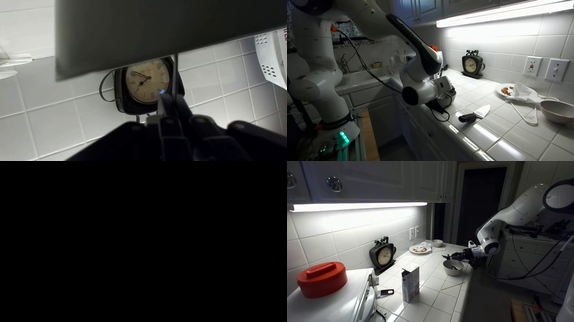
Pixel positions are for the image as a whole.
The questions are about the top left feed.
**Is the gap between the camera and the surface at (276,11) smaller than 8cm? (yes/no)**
yes

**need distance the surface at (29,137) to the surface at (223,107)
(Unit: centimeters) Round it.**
55

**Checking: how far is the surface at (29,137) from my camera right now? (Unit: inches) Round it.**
21

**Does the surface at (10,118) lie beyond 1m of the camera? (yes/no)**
no

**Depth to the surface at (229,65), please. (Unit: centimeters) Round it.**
77

